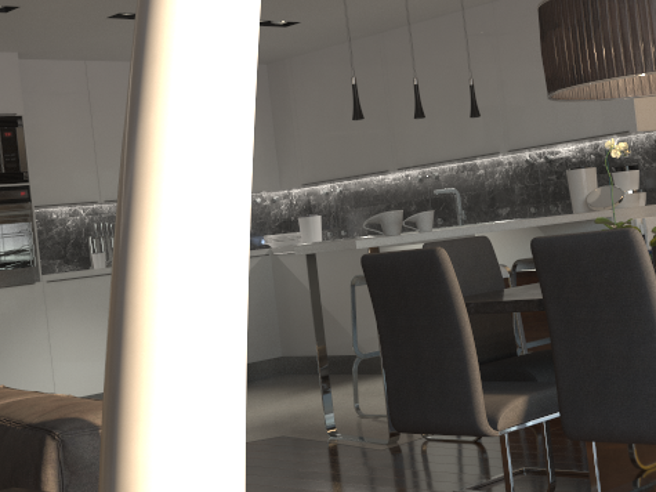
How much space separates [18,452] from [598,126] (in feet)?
17.0

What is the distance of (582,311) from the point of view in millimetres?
3132

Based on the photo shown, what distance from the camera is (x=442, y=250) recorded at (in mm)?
3487

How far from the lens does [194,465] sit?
39cm

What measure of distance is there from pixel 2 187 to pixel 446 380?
5563 mm

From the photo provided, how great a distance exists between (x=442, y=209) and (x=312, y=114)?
137cm

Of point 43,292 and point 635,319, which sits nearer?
point 635,319

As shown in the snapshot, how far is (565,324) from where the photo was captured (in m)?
3.19

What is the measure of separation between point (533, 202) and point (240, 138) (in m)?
8.19

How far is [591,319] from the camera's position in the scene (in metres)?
3.11

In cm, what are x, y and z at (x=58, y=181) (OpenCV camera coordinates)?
(-185, -46, 904)

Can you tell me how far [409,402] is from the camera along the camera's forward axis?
3.72 metres

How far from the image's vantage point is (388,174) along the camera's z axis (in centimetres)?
961

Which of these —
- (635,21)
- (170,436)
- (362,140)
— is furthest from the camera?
(362,140)

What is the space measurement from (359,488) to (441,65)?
4279mm

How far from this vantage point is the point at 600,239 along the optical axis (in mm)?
3018

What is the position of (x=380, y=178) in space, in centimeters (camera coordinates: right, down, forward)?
(42, -53, 973)

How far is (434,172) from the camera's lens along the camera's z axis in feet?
30.4

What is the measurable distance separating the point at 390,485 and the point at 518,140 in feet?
12.0

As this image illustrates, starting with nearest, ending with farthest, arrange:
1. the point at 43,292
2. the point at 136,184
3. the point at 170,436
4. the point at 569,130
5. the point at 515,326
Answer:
the point at 170,436 < the point at 136,184 < the point at 515,326 < the point at 569,130 < the point at 43,292

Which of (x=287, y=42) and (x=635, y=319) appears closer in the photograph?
(x=635, y=319)

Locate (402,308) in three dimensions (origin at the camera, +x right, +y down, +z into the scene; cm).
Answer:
(22, 19, 367)

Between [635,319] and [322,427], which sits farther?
[322,427]
